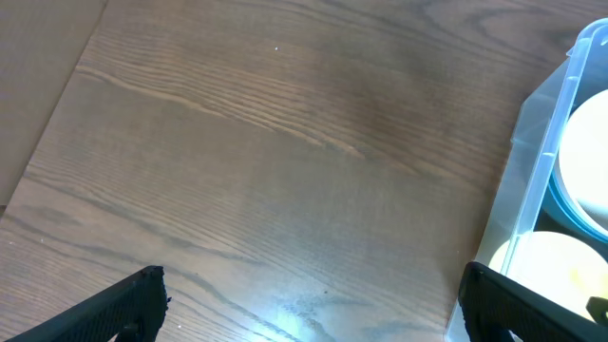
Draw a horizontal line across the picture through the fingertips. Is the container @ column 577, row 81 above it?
Yes.
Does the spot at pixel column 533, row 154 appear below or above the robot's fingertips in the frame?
The spot at pixel column 533, row 154 appears above the robot's fingertips in the frame.
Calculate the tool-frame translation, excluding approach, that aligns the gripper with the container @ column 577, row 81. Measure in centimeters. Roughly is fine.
Correction is 25 centimeters to the right and 2 centimeters up.
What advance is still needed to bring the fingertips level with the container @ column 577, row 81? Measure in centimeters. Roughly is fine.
Around 21 centimeters forward.
